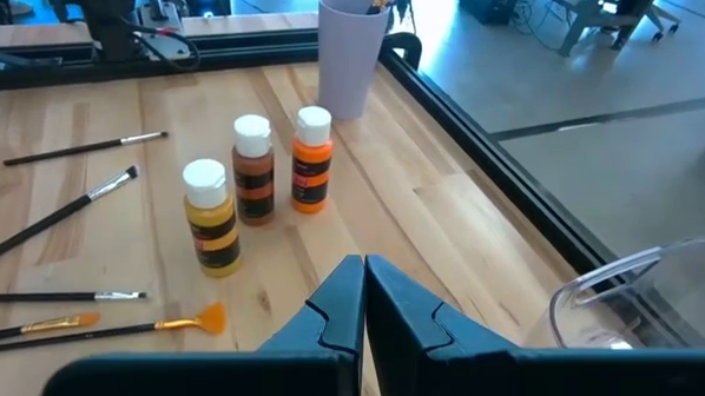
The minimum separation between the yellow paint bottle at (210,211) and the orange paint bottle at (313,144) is 7 cm.
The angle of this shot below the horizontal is 45°.
